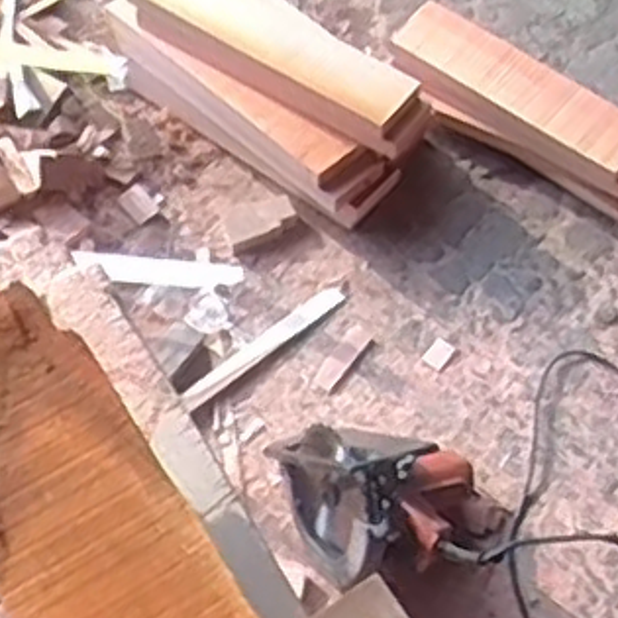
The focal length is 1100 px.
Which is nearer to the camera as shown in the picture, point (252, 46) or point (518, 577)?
point (518, 577)

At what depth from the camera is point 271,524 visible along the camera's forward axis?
4.746 ft

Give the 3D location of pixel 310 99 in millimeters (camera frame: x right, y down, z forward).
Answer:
(3, -301, 1564)

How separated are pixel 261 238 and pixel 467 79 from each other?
15.72 inches

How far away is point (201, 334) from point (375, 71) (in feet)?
1.50

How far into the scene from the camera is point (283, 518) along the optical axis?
4.724 ft

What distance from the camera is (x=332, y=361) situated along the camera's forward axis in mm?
1552

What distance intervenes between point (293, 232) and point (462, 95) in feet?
1.10

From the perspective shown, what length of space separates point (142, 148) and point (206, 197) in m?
0.13

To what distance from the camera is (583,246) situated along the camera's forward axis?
165.1 centimetres

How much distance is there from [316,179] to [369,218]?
0.408 feet

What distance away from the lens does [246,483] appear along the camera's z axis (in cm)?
148.2

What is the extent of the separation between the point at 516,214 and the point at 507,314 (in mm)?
190

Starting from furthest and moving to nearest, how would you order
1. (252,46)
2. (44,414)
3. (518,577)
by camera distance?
(252,46)
(518,577)
(44,414)

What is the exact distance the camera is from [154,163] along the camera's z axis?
1.71 meters

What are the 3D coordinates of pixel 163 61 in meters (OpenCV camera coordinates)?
(-0.222, -0.378, 1.679)

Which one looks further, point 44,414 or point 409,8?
point 409,8

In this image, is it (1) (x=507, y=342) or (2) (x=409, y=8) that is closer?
(1) (x=507, y=342)

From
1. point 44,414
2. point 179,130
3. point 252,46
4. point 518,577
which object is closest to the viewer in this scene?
point 44,414

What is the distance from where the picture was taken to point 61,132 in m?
1.69

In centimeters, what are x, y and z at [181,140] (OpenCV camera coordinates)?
(-20.2, -26.9, 175.0)

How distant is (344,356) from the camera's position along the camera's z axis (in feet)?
5.11

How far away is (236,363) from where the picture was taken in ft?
5.11
